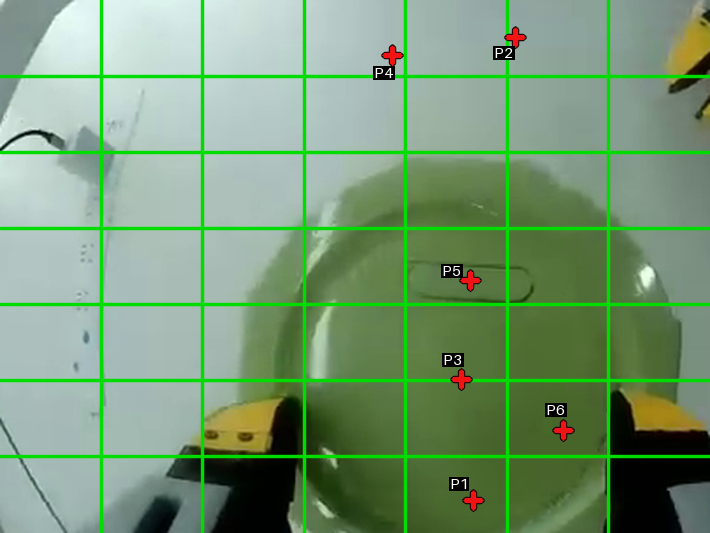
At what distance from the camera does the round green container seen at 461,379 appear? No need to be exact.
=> 112 millimeters.
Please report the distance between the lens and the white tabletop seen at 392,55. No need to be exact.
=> 237 millimeters.
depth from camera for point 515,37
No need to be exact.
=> 217 millimeters.
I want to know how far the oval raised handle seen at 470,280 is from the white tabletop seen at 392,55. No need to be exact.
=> 197 millimeters.
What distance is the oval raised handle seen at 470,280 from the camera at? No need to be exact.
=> 117 millimeters.
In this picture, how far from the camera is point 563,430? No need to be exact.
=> 100 millimeters.
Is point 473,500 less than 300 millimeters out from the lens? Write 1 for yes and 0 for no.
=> 1
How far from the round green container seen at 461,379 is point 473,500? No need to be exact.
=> 44 millimeters.
